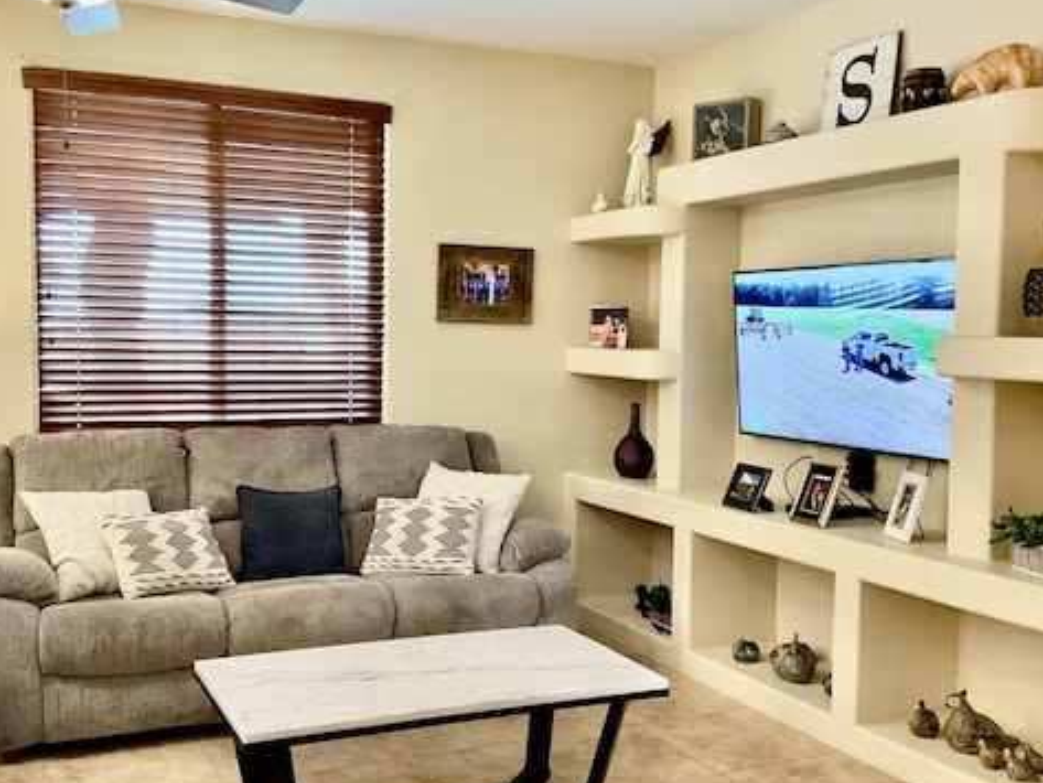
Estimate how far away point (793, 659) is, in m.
4.30
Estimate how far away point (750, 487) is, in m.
4.54
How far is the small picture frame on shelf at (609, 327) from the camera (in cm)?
535.2
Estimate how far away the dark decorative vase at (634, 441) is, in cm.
532.0
